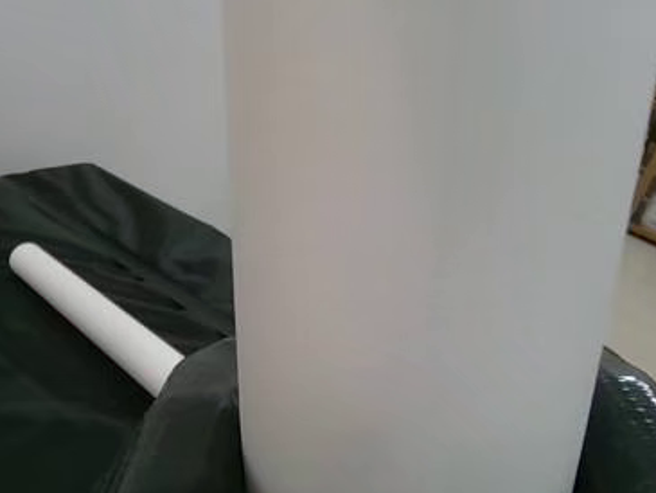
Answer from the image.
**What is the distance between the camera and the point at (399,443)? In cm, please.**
5.8 cm

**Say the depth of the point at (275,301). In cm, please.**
6.1 cm

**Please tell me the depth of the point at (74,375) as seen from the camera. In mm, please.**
452 mm

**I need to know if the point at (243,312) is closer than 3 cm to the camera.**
Nope

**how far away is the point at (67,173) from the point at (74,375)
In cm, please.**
33.7 cm

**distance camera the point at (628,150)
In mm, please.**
59 mm

